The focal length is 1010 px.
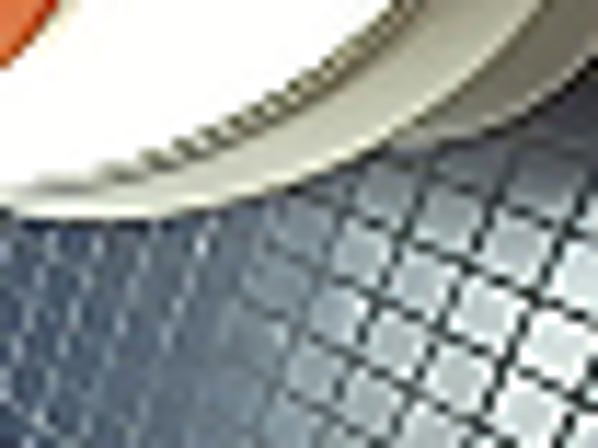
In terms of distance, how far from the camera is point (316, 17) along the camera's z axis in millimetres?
313

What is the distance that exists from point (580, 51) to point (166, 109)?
442 millimetres

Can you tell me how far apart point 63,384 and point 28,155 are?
632 mm

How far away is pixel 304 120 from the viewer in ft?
1.200

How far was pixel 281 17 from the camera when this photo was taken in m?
0.318

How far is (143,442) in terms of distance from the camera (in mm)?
908

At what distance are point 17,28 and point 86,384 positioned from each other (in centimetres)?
64.5

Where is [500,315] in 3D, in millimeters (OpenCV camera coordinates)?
(139, 66, 764)

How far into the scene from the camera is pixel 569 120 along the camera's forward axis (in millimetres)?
745

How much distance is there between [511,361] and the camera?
759mm

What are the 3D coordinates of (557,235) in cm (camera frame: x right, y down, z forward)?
(17.4, 0.7, 74.6)

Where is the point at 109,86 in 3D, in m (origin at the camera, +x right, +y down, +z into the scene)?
(-0.067, -0.049, 0.347)

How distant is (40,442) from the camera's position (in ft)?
3.173

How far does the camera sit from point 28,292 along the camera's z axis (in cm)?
97.8

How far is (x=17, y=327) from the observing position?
98.3 cm

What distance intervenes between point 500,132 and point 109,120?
0.469 meters

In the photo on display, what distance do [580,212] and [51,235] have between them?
19.13 inches

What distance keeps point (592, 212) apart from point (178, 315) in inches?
13.89
